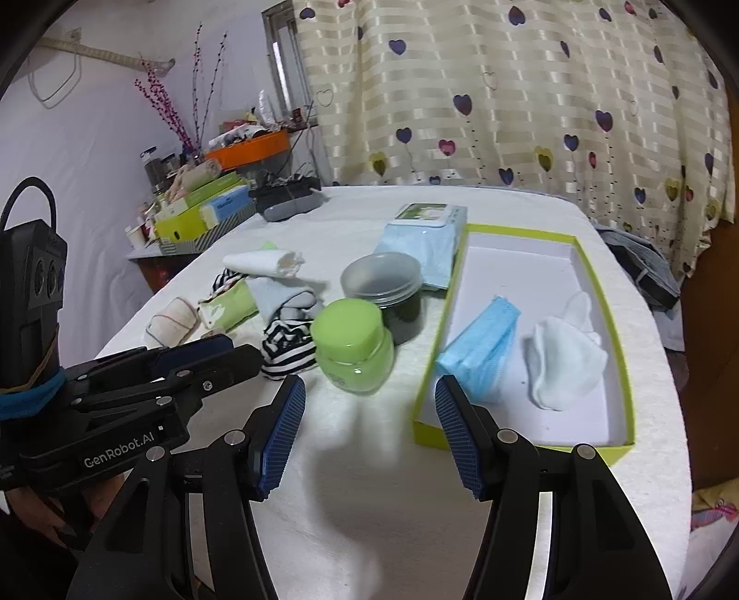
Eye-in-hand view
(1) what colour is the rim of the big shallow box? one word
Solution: green
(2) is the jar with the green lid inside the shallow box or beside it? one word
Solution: beside
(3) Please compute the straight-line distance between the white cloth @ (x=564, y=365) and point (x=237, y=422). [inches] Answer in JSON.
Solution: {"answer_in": 9.9}
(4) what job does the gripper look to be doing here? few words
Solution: sorting small items into a box
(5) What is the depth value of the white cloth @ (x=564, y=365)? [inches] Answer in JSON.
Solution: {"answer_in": 5.9}
